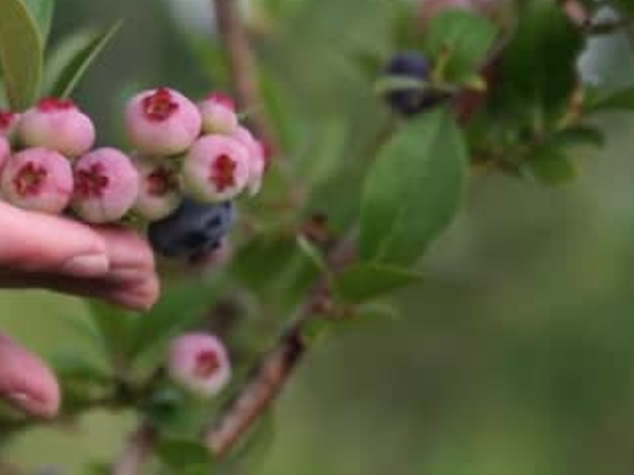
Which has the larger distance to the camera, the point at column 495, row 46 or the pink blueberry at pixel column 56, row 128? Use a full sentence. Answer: Between the point at column 495, row 46 and the pink blueberry at pixel column 56, row 128, the one lying at greater depth is the point at column 495, row 46.
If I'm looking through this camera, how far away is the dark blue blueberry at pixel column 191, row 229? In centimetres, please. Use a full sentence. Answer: Along the camera's viewing axis, the dark blue blueberry at pixel column 191, row 229 is 43.2 centimeters out.
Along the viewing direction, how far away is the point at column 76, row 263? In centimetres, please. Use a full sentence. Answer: The camera sees the point at column 76, row 263 at a depth of 40.4 centimeters.
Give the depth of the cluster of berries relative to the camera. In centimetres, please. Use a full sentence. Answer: The cluster of berries has a depth from the camera of 41.5 centimeters.
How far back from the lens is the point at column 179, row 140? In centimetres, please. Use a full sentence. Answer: The camera's distance to the point at column 179, row 140 comes out to 42.0 centimeters.
